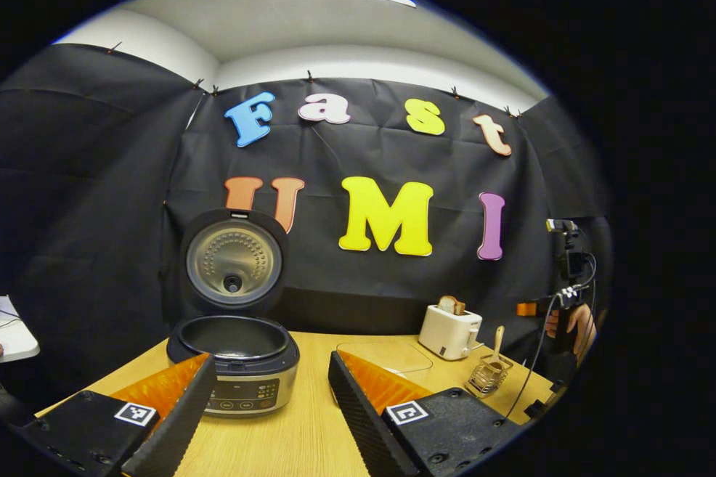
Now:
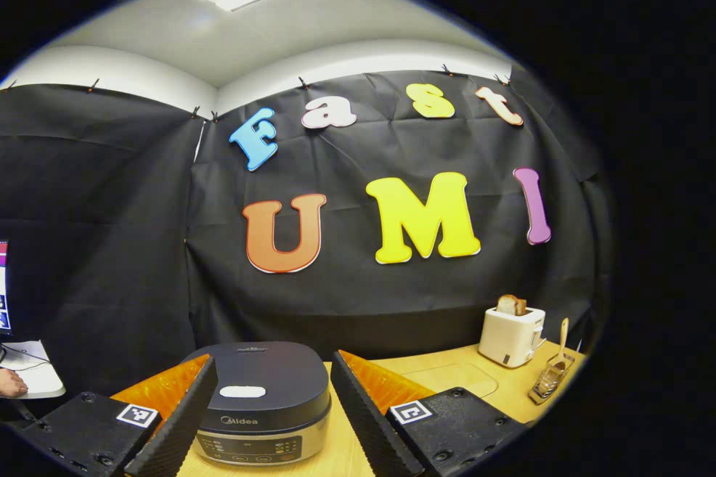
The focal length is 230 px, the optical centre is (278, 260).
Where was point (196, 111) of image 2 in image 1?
[199, 83]
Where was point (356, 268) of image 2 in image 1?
[320, 249]
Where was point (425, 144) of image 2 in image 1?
[405, 154]
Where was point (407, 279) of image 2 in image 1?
[363, 266]
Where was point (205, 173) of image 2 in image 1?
[195, 142]
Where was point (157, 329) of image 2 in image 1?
[126, 287]
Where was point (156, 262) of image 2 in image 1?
[134, 221]
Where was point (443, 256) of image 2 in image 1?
[397, 252]
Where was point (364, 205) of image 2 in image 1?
[337, 196]
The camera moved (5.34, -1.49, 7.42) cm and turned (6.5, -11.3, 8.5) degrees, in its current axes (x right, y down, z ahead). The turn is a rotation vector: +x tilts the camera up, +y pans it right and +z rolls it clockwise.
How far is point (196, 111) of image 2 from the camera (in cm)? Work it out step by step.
Match in image 1: (199, 83)
Lens distortion: too large to triangulate
Estimated depth ≈ 98.6 cm
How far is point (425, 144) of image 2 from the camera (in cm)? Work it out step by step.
Match in image 1: (405, 154)
Lens distortion: too large to triangulate
Estimated depth ≈ 54.4 cm
